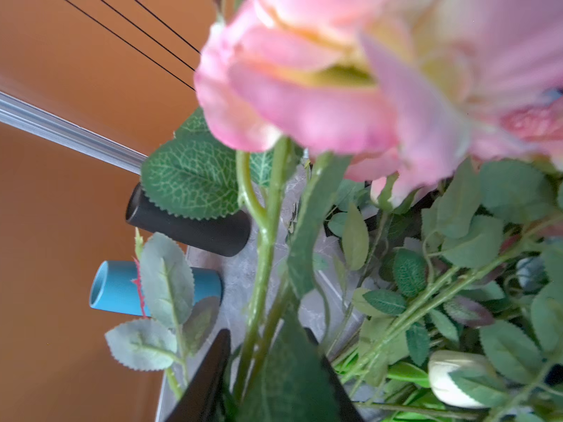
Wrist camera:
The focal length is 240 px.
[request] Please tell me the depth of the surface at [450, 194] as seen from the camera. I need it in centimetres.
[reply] 18.1 cm.
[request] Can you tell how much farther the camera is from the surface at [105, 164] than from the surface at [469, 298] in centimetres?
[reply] 41.5 cm.
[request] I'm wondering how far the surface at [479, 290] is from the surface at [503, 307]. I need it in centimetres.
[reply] 1.5 cm.
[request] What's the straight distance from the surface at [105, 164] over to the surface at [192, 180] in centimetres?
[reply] 69.7 cm.
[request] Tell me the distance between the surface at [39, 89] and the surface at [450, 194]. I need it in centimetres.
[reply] 70.3 cm.
